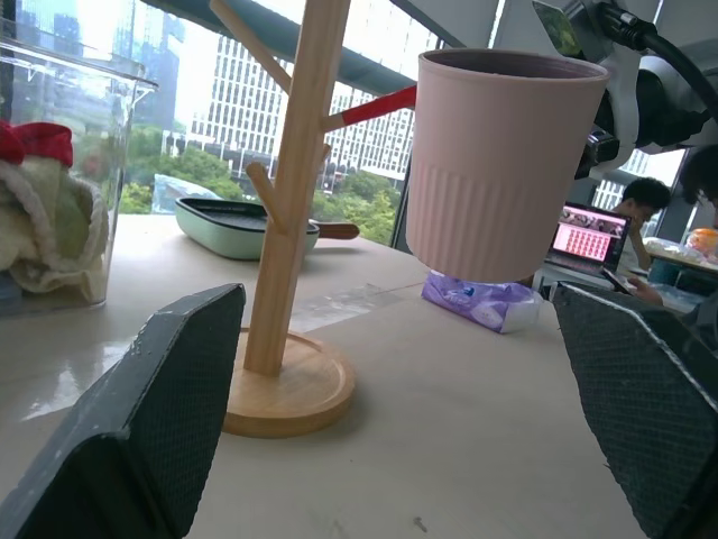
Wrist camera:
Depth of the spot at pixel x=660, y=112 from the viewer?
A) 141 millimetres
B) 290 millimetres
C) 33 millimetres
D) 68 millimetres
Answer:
B
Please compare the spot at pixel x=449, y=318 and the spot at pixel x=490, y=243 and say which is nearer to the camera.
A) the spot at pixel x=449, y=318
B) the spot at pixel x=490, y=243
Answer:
B
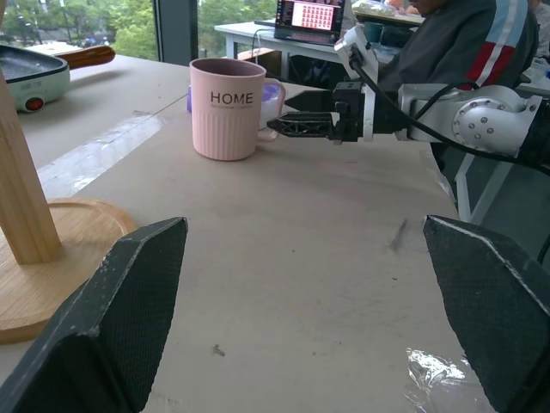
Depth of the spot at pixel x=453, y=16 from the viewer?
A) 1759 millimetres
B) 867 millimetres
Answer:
B
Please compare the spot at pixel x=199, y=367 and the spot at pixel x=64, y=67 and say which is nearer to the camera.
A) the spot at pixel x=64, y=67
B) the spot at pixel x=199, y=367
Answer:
B
